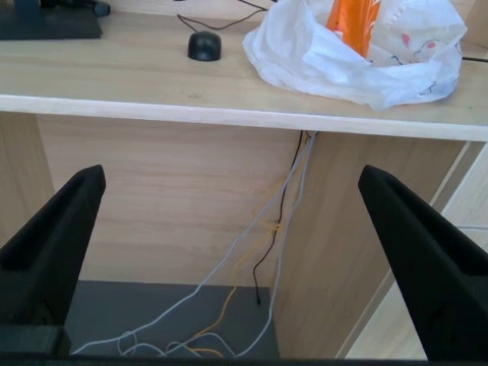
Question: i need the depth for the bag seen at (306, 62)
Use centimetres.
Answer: Roughly 34.3 centimetres.

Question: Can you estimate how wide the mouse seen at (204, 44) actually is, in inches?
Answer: Roughly 1.9 inches.

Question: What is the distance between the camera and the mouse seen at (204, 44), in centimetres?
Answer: Roughly 48.8 centimetres.

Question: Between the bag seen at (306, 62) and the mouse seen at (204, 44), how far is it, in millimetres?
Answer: Roughly 198 millimetres.

